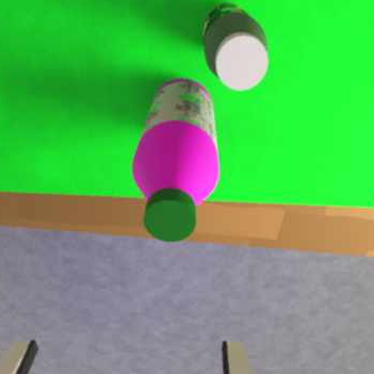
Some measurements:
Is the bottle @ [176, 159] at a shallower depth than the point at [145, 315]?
yes

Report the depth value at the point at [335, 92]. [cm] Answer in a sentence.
Measured from the camera, the point at [335, 92] is 34.3 centimetres away.

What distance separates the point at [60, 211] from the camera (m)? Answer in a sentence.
Seen from the camera, the point at [60, 211] lies at a depth of 0.433 metres.

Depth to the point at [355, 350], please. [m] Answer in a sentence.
The camera is separated from the point at [355, 350] by 1.836 metres.

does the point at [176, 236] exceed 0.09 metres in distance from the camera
yes

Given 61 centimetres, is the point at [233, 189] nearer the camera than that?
yes

